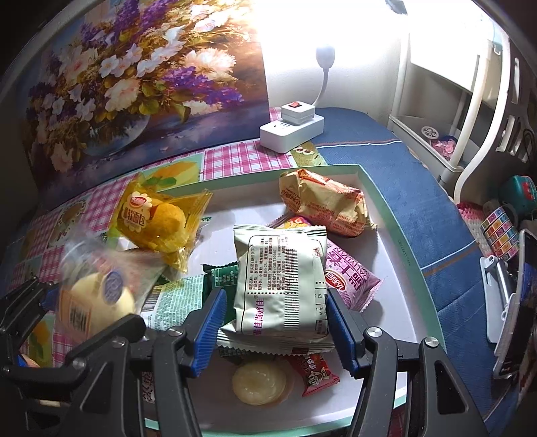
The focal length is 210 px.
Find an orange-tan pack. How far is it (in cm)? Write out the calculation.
Position in the image: (325, 201)
Edge pixels: (278, 184), (370, 220)
Apparent size = √((370 − 278)² + (220 − 184)²) = 99 px
Actual size ≈ 8.3 cm
Depth = focal length × actual size / apparent size = 210 × 8.3 / 99 = 17.6 cm
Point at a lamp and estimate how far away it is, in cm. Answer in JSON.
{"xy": [291, 127], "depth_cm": 27.3}
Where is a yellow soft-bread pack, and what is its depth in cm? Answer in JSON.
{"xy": [157, 222], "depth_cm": 13.8}
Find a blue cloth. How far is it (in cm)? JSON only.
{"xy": [436, 235], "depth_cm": 18.8}
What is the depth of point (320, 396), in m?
0.12
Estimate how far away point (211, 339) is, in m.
0.09
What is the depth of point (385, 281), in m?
0.16
